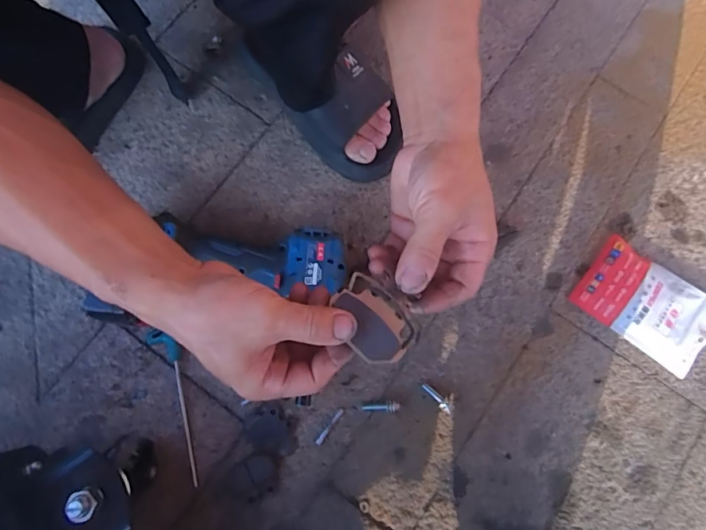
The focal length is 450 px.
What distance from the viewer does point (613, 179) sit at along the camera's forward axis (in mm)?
551

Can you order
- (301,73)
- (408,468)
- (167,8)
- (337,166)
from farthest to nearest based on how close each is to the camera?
(167,8)
(337,166)
(408,468)
(301,73)

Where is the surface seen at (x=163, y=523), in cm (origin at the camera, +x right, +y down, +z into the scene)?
(-19.0, 25.9, 45.3)

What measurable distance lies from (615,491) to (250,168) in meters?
0.54

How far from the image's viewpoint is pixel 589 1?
60.2cm

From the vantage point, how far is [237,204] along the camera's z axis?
1.788ft

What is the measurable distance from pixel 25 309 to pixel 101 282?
333mm

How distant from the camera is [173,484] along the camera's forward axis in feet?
1.51

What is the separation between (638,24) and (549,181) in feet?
0.85

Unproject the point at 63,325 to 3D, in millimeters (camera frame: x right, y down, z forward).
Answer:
(-323, 67, 504)

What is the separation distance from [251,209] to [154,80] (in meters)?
0.22

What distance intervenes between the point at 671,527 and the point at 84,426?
2.017ft

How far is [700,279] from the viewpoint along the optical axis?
1.702 ft

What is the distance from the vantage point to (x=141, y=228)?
0.29 m

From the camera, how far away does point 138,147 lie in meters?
0.56

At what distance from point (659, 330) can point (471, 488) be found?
0.27m

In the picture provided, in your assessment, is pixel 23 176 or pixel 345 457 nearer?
pixel 23 176

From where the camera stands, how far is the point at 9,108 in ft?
0.89

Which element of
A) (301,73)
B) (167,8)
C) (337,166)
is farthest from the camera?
(167,8)

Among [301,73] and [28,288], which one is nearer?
[301,73]

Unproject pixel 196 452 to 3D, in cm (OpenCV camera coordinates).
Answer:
(-16.3, 19.6, 47.1)

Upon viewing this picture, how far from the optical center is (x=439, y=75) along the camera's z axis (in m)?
0.31

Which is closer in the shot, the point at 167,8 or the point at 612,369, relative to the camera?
the point at 612,369
